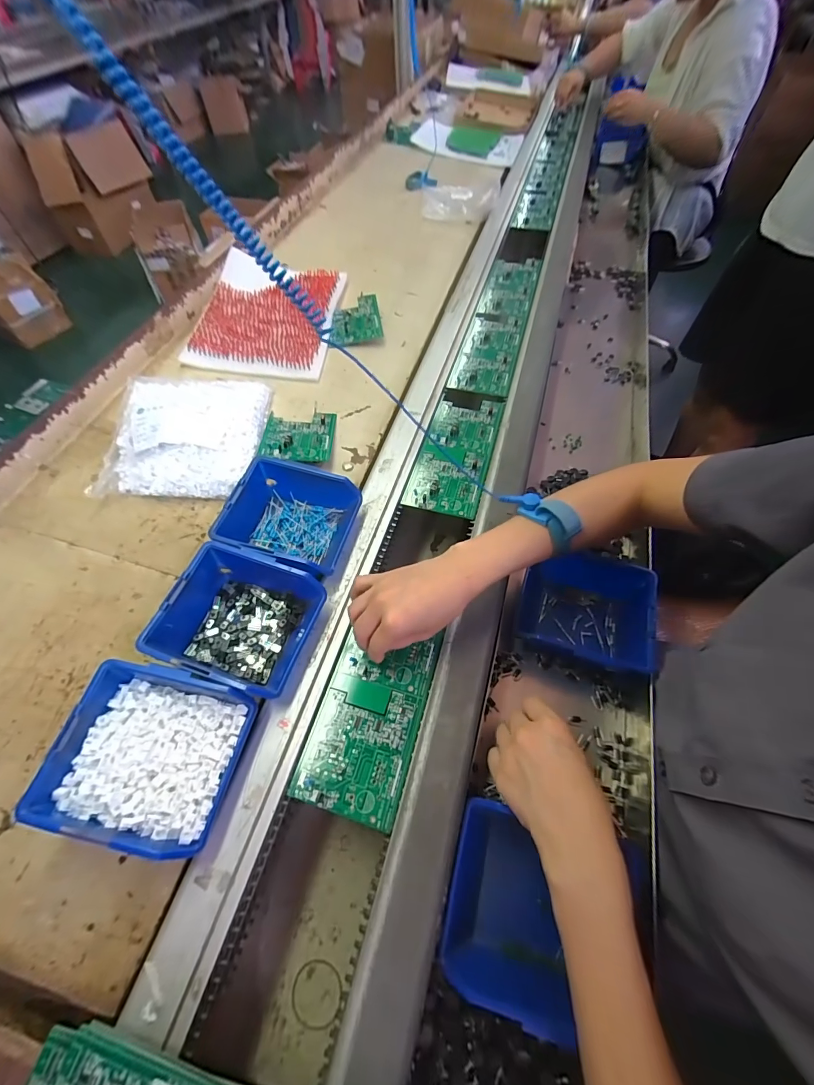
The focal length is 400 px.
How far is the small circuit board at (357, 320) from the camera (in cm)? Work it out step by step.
Edge pixels: (360, 294), (360, 345)
Actual span ≈ 8.8 cm
Span in pixels = 345 - 294 = 51 px
Depth = focal length · actual span / span in pixels = 400 · 8.8 / 51 = 69.0 cm
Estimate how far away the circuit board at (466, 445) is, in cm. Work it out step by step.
Edge pixels: (482, 400), (450, 515)
Actual span ≈ 16.6 cm
Span in pixels = √((482 - 450)² + (515 - 400)²) = 119 px
Depth = focal length · actual span / span in pixels = 400 · 16.6 / 119 = 55.8 cm
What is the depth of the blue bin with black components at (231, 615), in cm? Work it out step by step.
Edge pixels: (166, 595), (303, 645)
Actual span ≈ 14.4 cm
Span in pixels = √((303 - 166)² + (645 - 595)²) = 146 px
Depth = focal length · actual span / span in pixels = 400 · 14.4 / 146 = 39.5 cm
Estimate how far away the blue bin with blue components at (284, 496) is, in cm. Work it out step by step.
Edge pixels: (232, 492), (348, 534)
Actual span ≈ 14.2 cm
Span in pixels = √((348 - 232)² + (534 - 492)²) = 123 px
Depth = focal length · actual span / span in pixels = 400 · 14.2 / 123 = 46.2 cm
